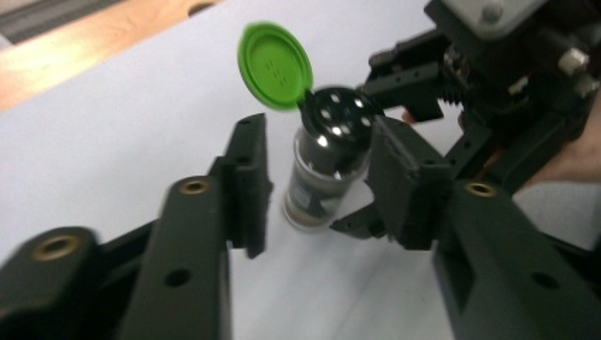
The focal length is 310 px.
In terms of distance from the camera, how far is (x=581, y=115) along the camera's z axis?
120 mm

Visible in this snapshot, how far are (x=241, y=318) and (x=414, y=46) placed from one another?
0.182 m

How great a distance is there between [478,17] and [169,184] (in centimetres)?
20.9

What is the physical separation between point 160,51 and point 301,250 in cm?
23.7

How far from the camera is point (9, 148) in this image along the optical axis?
22.5 centimetres

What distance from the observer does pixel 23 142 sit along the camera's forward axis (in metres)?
0.229

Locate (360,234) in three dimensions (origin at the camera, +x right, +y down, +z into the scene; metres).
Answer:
(0.032, 0.035, 0.166)

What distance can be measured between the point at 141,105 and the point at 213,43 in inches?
4.13

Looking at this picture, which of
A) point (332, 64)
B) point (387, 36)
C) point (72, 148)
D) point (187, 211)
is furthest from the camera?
point (387, 36)

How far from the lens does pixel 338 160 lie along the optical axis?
145 millimetres

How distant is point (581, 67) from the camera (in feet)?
0.272

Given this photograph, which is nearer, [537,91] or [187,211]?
[187,211]

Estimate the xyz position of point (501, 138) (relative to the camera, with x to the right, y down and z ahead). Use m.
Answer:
(0.087, -0.014, 0.132)

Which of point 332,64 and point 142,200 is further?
point 332,64

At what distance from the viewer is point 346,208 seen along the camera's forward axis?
0.234 meters

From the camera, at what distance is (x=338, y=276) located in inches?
8.09

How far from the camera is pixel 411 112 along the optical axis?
0.592ft
